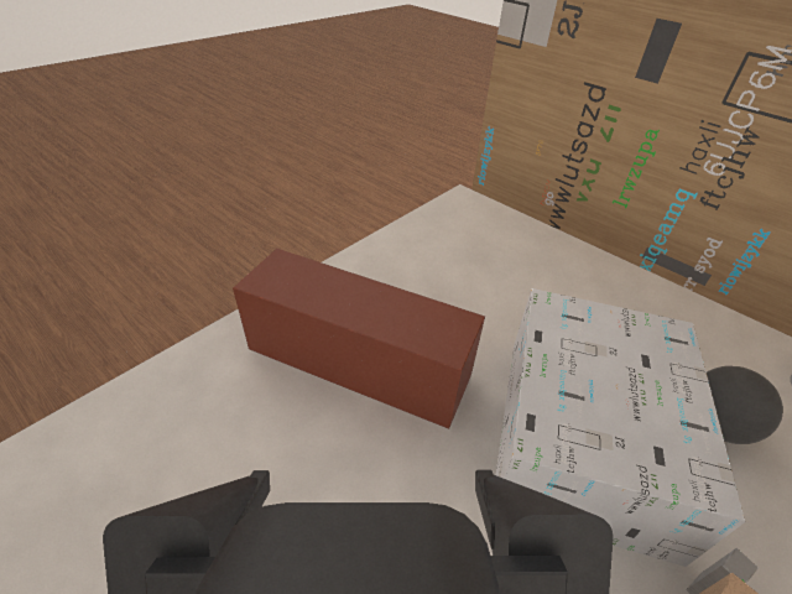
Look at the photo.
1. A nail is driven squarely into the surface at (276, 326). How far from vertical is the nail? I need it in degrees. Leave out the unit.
90
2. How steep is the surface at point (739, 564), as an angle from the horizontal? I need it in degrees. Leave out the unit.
0
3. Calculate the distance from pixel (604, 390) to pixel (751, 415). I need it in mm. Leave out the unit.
133
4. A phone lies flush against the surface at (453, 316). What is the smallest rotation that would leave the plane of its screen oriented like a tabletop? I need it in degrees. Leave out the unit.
0
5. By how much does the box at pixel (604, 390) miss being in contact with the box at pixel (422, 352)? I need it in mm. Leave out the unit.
36
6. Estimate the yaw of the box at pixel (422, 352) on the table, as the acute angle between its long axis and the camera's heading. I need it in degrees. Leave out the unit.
68
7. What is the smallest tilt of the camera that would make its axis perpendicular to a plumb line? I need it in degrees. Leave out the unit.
42
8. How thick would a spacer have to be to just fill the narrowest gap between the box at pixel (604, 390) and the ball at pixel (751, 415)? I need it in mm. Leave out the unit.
14
